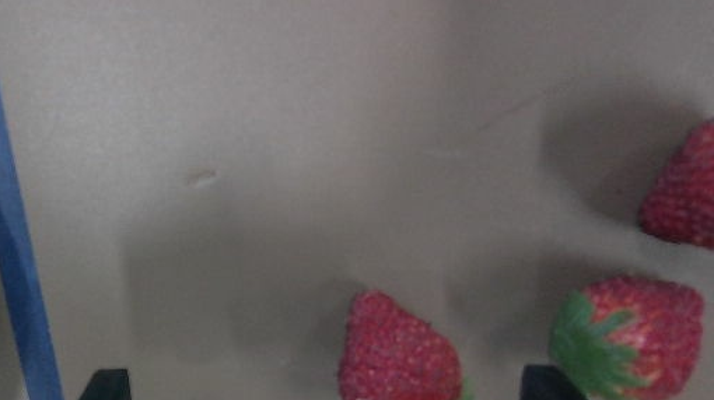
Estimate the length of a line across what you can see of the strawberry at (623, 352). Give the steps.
Physical size: about 2.9 cm
Opposite edges: (617, 399), (634, 277)
Apparent size = sqrt((634 - 617)^2 + (399 - 277)^2) = 123 px
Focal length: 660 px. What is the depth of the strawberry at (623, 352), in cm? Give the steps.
Distance from the camera = focal length * physical size / apparent size = 660 * 2.9 / 123 = 15.6 cm
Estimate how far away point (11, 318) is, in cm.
17.1
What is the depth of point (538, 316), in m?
0.172
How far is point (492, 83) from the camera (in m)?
0.153
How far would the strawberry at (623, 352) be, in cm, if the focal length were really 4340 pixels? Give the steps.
Distance from the camera = focal length * physical size / apparent size = 4340 * 2.9 / 123 = 102.3 cm
